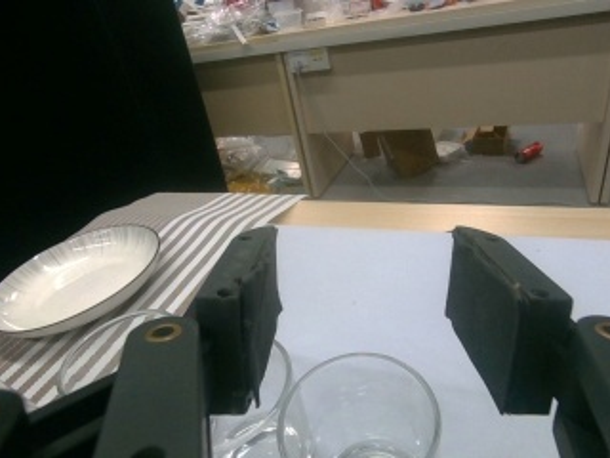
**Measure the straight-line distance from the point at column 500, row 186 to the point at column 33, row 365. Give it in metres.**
Somewhere around 1.825 metres.

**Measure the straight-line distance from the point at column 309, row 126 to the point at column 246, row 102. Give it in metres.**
Somewhere around 0.310 metres.

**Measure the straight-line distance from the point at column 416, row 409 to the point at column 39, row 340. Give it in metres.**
Somewhere around 0.393 metres.

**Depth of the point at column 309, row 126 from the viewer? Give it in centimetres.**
About 187.1 centimetres.

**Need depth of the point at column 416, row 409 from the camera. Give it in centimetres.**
Somewhere near 19.7 centimetres.

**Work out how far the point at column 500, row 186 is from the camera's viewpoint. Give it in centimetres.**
It's about 179.7 centimetres away.

